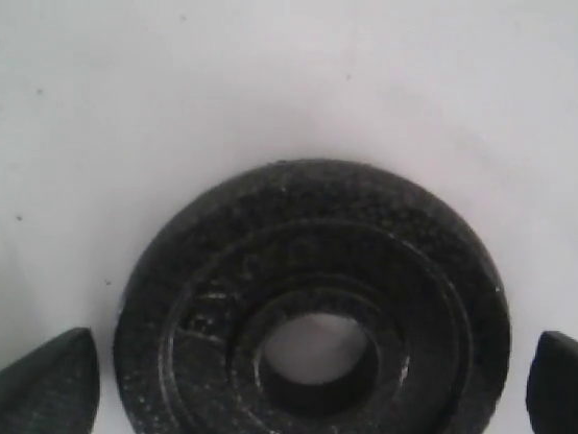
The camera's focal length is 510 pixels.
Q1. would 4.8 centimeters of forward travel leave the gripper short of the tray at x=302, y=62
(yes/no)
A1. No

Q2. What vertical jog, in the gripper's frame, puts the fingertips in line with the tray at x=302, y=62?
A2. 6.6 centimeters up

